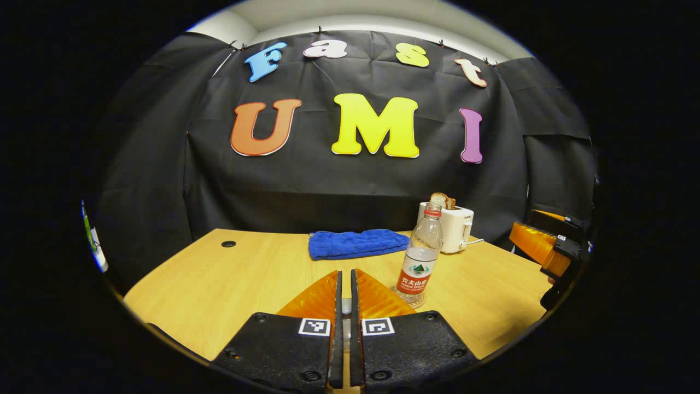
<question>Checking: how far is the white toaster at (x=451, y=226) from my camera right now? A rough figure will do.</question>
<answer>Looks like 46 cm.</answer>
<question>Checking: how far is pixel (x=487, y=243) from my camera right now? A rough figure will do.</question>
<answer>Looks like 53 cm.</answer>
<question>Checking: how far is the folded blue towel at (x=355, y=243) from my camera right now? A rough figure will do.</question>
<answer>Looks like 54 cm.</answer>
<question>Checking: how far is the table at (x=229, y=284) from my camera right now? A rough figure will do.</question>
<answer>Looks like 28 cm.</answer>
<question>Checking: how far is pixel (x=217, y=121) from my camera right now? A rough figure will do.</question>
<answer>Looks like 56 cm.</answer>
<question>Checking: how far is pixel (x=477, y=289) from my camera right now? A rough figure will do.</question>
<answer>Looks like 27 cm.</answer>
